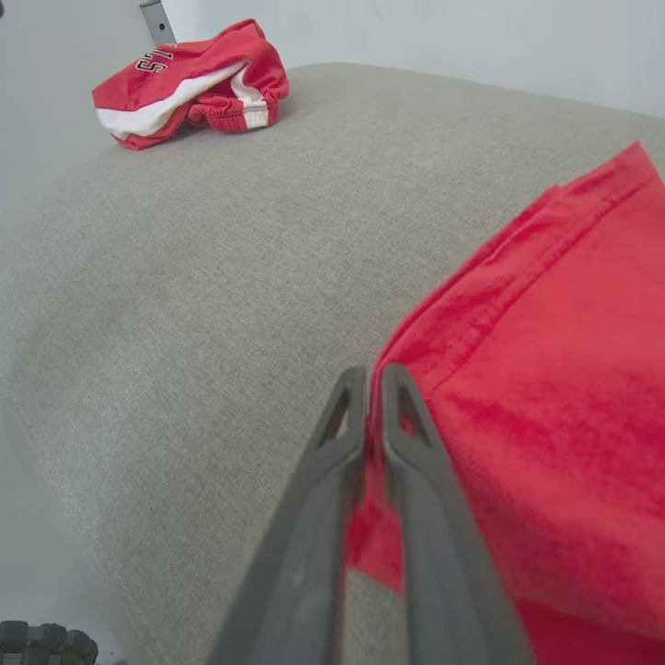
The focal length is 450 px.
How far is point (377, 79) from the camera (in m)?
0.448
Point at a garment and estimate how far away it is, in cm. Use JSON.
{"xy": [211, 81], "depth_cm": 38.2}
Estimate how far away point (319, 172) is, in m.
0.318
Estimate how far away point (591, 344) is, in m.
0.162
